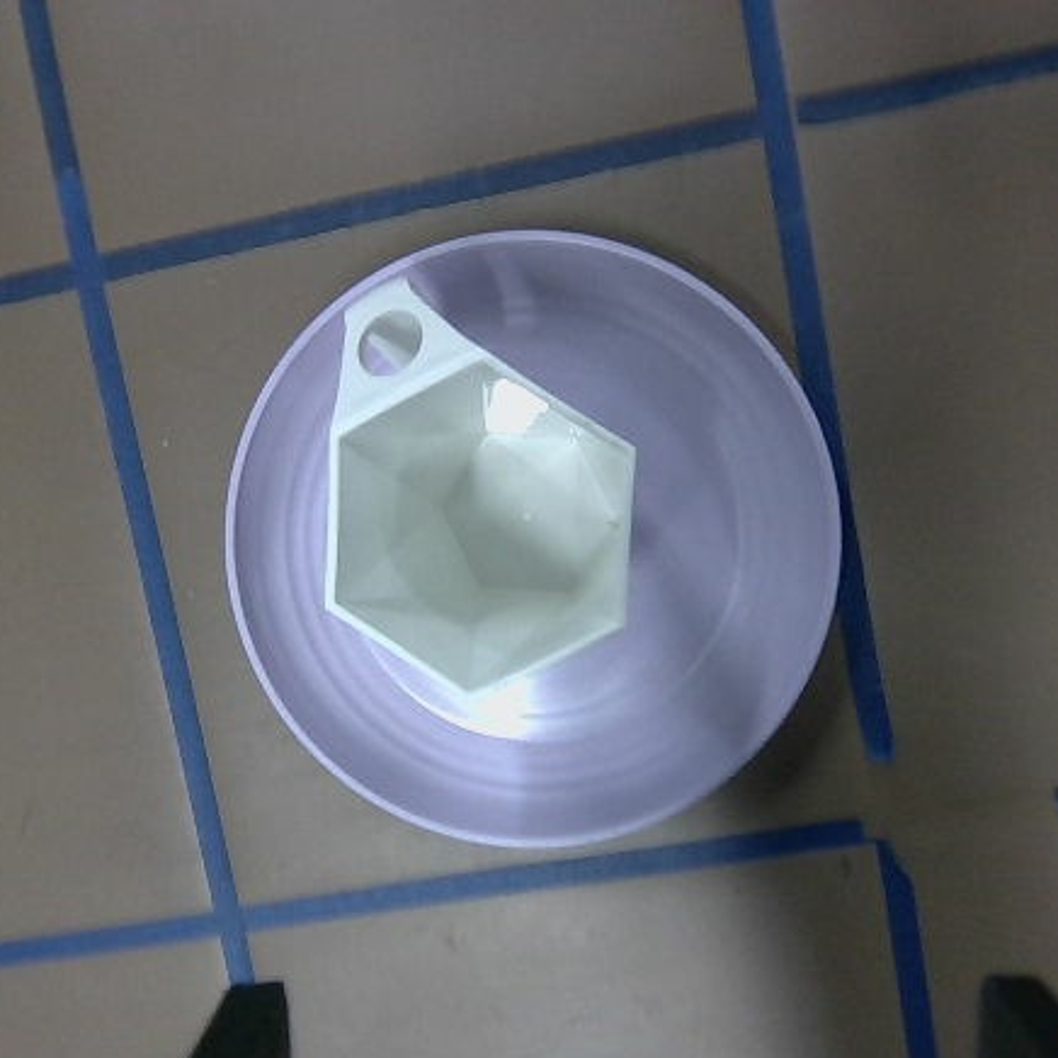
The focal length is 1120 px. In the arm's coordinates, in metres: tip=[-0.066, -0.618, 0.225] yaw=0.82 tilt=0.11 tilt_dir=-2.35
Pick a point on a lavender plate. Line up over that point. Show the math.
Lavender plate: pixel (629, 729)
Going straight down, the gripper lands at: (663, 686)
Offset right in the picture ≈ -0.012 m
Offset up in the picture ≈ -0.015 m
Picture right, in the arm's axes = (cos(yaw), sin(yaw)) = (cos(0.82), sin(0.82)) = (0.682, 0.731)
Picture up, in the arm's axes = (-sin(yaw), cos(yaw)) = (-0.731, 0.682)
Move = offset right × picture right + offset up × picture up = -0.012 × (0.682, 0.731) + (-0.015) × (-0.731, 0.682) = (0.003, -0.019) m
Target = tip + move = (-0.066, -0.618) + (0.003, -0.019) = (-0.063, -0.637) m
Length of the move = √(0.003² + (-0.019)²) = 0.019 m
Lined up before moving (within 0.02 m)? 0.019 < 0.02, so yes
